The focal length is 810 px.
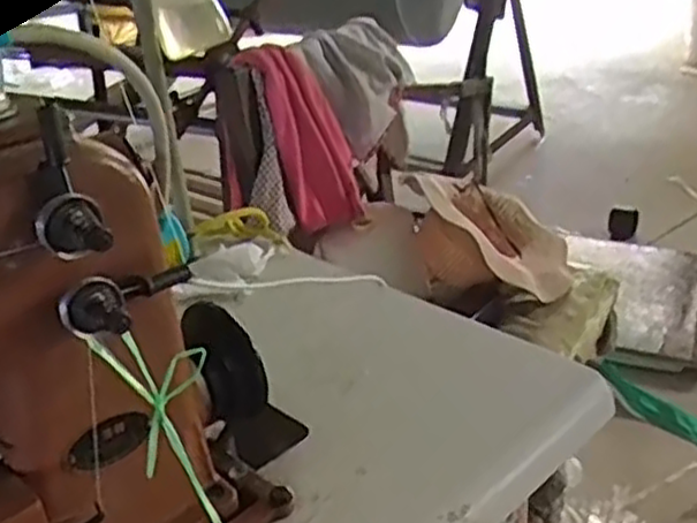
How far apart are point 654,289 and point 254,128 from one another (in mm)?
1305

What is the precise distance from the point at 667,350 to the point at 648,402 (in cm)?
18.2

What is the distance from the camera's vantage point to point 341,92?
4.401 ft

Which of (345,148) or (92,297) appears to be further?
(345,148)

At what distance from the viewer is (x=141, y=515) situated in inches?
20.17

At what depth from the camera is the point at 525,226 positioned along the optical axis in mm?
1428

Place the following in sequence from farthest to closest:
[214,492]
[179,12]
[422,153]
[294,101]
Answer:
[422,153], [294,101], [179,12], [214,492]

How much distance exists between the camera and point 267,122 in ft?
4.119

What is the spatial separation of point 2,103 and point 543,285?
3.376ft

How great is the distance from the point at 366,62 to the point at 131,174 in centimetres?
103.9

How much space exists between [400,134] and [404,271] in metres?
0.320

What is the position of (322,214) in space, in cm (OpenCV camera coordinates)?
(-4.2, -7.4, 129.8)

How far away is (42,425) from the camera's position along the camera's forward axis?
45.0 centimetres

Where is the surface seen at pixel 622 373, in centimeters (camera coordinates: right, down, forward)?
(60.9, 25.0, 178.5)

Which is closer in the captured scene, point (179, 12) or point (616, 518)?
point (179, 12)

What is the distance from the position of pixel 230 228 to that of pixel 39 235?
0.542 meters

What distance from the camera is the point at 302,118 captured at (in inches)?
50.19

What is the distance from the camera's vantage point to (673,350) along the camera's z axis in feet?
6.135

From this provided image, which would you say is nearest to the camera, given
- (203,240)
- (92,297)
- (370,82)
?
(92,297)

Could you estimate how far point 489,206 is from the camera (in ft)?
4.775

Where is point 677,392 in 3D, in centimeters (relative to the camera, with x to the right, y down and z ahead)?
(73.9, 29.3, 179.6)

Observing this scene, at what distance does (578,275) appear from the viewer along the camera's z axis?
4.604 feet

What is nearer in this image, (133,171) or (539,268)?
(133,171)
